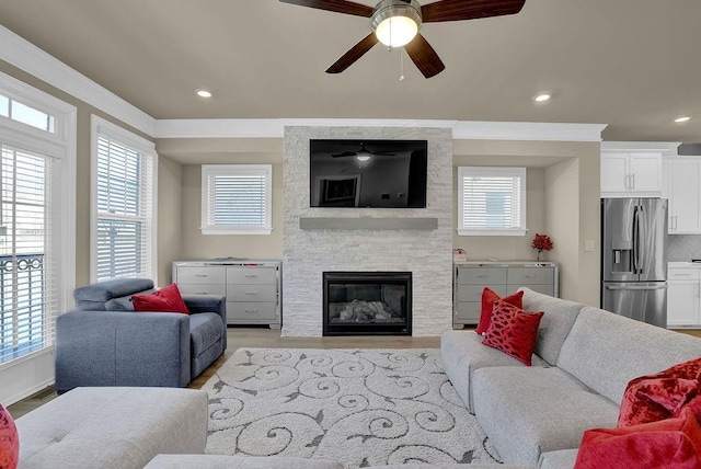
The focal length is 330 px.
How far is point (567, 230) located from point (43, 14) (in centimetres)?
547

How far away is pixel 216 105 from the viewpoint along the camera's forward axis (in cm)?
360

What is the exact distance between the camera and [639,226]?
411 cm

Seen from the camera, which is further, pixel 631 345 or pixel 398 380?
pixel 398 380

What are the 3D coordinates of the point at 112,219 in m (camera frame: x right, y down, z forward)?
(-2.50, -0.15, 3.50)

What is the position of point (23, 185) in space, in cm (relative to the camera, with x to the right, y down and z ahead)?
(-247, -37, 252)

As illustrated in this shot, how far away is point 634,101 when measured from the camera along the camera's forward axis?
340 cm

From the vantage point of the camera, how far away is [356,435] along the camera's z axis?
6.44ft

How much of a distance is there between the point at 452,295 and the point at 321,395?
8.03ft

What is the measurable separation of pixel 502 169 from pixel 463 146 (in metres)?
1.05

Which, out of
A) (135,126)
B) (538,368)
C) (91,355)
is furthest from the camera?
(135,126)

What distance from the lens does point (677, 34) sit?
2311 millimetres

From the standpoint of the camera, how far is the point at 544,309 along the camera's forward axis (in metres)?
2.37

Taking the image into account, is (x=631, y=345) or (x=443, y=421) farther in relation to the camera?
(x=443, y=421)

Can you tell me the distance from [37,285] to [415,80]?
11.6 ft

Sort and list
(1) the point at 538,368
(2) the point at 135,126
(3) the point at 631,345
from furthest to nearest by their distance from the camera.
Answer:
(2) the point at 135,126, (1) the point at 538,368, (3) the point at 631,345

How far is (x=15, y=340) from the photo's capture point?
2.45 meters

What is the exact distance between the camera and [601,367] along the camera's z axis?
171cm

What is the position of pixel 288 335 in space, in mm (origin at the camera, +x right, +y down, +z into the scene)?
(-735, 1203, 3967)

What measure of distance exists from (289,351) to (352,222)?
61.7 inches

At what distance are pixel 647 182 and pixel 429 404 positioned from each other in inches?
166

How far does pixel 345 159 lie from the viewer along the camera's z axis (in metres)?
3.97

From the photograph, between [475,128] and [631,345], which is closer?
[631,345]
